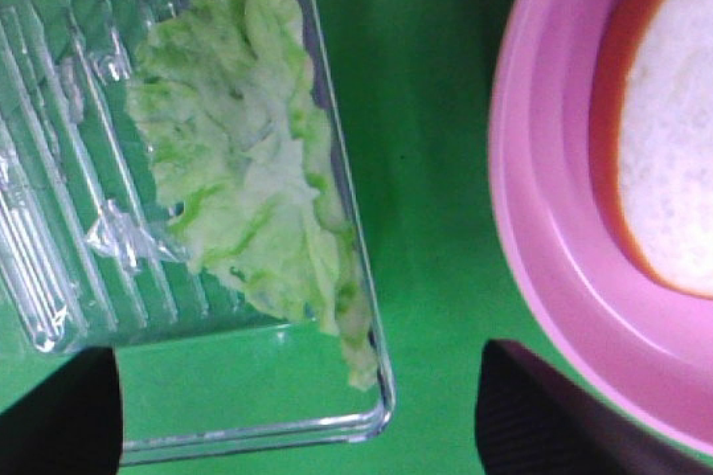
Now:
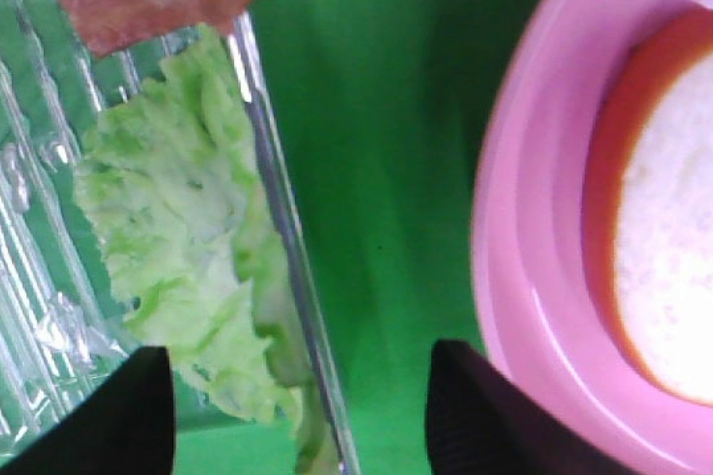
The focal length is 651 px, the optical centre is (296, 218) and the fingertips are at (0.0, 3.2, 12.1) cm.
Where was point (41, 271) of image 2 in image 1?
[92, 180]
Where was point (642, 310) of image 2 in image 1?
[641, 204]
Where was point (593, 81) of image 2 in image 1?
out of view
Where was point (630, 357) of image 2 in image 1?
[629, 251]
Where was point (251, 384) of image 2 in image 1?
[283, 285]
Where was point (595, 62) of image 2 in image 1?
out of view
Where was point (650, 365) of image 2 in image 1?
[648, 258]
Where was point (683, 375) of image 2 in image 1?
[679, 266]
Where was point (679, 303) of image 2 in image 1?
[675, 197]
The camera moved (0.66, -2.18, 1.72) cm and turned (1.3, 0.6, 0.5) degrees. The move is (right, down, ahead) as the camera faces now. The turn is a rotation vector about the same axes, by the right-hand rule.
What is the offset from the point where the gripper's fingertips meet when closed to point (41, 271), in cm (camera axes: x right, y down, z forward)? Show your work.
Match in image 1: (92, 180)
Lens distortion: small
Corrected for the turn = (92, 180) rotated by (-1.3, -0.6, -0.5) degrees = (84, 197)
Shift in y = 197 - 271 = -74 px
Pixels from centre = 197 - 218 = -21 px
Depth = (focal length * move down - pixels from centre * move ahead) / shift = (651 * (-2.18) - (-21) * 1.72) / (-74) = (-1419.18 - (-36.12)) / (-74) = -1383.06 / (-74) = 18.7 cm
Right of the camera = (x - centre x) * depth / focal length = (41 - 296) * 18.7 / 651 = -7.3 cm
Down from the camera = (y - centre y) * depth / focal length = (271 - 218) * 18.7 / 651 = 1.5 cm
Offset = (right, down, depth) - fingertips = (-7.3, 1.5, 18.7) - (0.0, 3.2, 12.1) = (-7.3, -1.7, 6.6) cm
Between the fingers? no
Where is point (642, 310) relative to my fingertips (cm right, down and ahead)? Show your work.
Match in image 1: (641, 204)
Lens distortion: small
Corrected for the turn = (641, 204) rotated by (-1.3, -0.6, -0.5) degrees = (632, 216)
Shift in y = 216 - 310 = -94 px
Pixels from centre = 216 - 218 = -2 px
Depth = (focal length * move down - pixels from centre * move ahead) / shift = (651 * (-2.18) - (-2) * 1.72) / (-94) = (-1419.18 - (-3.44)) / (-94) = -1415.74 / (-94) = 15.1 cm
Right of the camera = (x - centre x) * depth / focal length = (642 - 296) * 15.1 / 651 = 8.0 cm
Down from the camera = (y - centre y) * depth / focal length = (310 - 218) * 15.1 / 651 = 2.1 cm
Offset = (right, down, depth) - fingertips = (8.0, 2.1, 15.1) - (0.0, 3.2, 12.1) = (8.0, -1.1, 3.0) cm
Between the fingers? no
